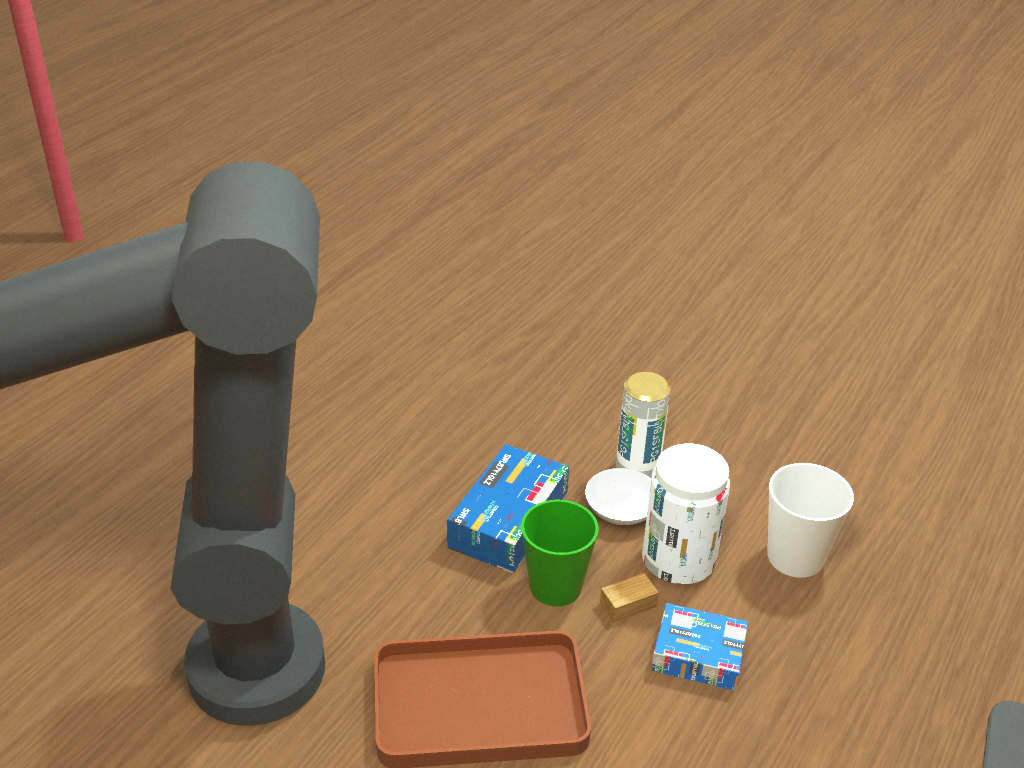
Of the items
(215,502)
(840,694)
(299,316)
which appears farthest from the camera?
(840,694)

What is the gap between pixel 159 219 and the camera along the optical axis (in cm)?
191.3

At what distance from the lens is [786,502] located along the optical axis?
1.374 meters

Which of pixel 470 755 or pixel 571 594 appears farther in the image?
pixel 571 594

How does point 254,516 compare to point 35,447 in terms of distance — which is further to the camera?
point 35,447

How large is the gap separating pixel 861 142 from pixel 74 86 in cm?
142.8

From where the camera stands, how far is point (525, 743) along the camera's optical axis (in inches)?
45.53

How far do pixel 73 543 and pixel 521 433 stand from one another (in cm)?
53.8

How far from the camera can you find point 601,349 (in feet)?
5.499

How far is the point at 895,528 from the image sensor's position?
4.660ft

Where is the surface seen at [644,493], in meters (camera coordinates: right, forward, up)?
(0.155, 1.442, -0.128)

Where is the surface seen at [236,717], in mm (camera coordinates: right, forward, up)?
(-263, 1178, -318)

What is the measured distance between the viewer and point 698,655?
4.045 feet

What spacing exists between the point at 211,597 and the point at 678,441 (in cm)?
65.8

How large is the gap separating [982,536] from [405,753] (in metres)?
0.712

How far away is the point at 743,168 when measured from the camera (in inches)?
82.05

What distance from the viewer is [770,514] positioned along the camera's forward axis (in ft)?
4.371
